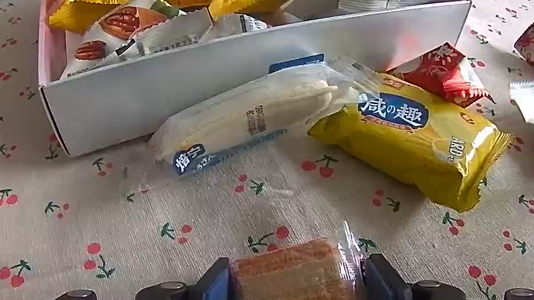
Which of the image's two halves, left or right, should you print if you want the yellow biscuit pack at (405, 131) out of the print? Left
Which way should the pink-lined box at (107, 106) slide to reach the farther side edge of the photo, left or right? Right
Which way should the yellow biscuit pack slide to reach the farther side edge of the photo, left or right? Left
